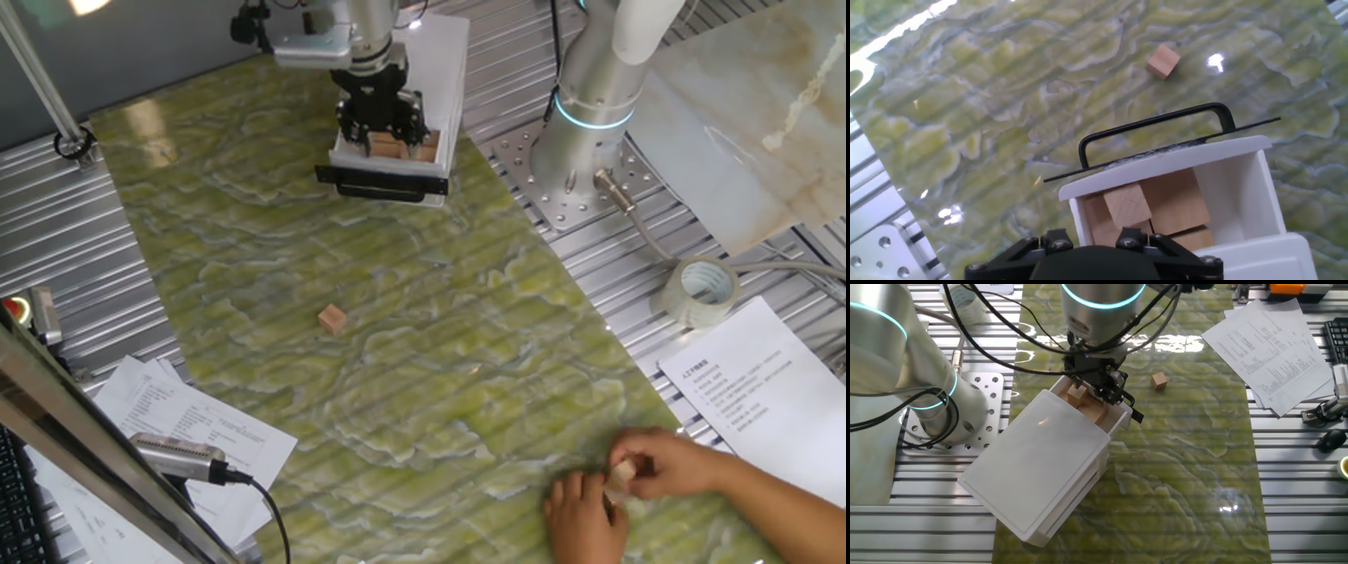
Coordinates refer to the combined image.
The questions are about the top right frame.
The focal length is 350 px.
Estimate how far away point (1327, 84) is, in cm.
45.9
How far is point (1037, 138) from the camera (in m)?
0.466
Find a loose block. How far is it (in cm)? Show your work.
Location: (1162, 60)
Endpoints: (1155, 73), (1171, 50)
Span in pixels = √((1171 − 1155)² + (73 − 50)²) = 28 px
True span ≈ 3.5 cm
Distance = focal length × true span ÷ span in pixels = 350 × 3.5 ÷ 28 = 43.8 cm
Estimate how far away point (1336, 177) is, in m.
0.453
